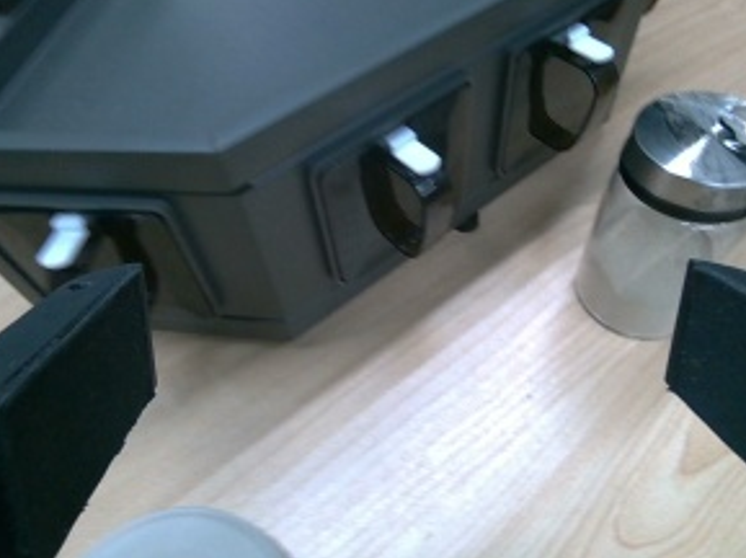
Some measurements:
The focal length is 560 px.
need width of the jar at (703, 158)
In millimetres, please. ~52 mm
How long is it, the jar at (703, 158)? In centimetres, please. ~11 cm
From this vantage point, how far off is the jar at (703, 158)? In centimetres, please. ~21 cm
